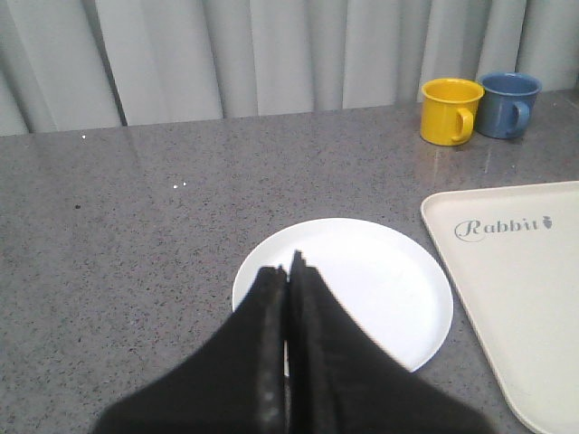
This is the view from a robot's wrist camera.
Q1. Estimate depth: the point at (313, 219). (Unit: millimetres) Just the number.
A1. 496

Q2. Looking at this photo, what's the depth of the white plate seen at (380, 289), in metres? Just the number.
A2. 0.406

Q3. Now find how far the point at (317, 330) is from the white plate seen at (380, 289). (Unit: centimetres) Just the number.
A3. 33.6

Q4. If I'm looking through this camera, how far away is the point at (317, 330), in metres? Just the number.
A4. 0.084

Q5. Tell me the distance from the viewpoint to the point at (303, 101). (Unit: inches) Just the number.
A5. 27.7

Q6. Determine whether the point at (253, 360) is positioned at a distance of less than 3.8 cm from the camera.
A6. No.

